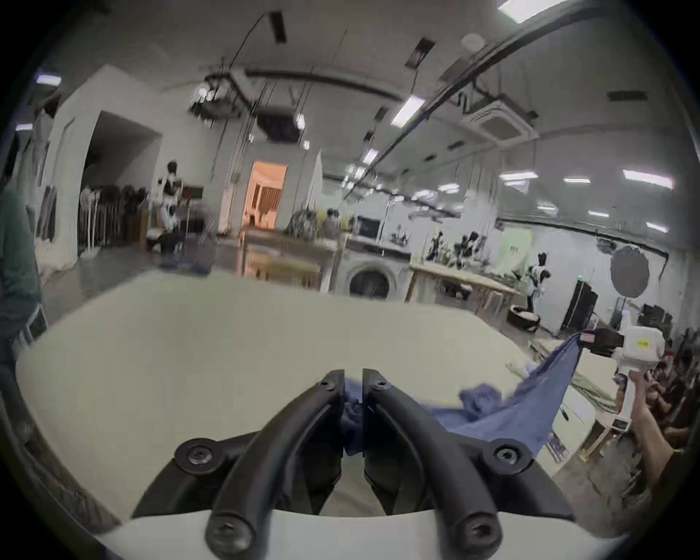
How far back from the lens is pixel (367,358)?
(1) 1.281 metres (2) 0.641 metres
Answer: (2)
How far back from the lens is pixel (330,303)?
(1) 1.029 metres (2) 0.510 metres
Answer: (1)
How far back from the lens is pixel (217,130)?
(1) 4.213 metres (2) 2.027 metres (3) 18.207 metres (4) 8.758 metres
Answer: (1)
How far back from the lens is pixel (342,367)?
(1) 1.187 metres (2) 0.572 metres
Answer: (2)
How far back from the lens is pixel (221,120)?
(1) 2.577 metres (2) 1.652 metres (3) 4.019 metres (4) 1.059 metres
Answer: (3)
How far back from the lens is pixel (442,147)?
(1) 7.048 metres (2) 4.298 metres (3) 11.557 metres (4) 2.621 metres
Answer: (1)
